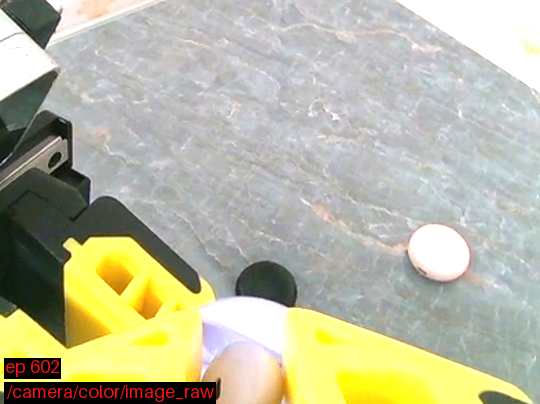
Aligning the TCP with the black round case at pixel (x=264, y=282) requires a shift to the right.
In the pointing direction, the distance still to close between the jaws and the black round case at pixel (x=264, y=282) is 0.264 metres.
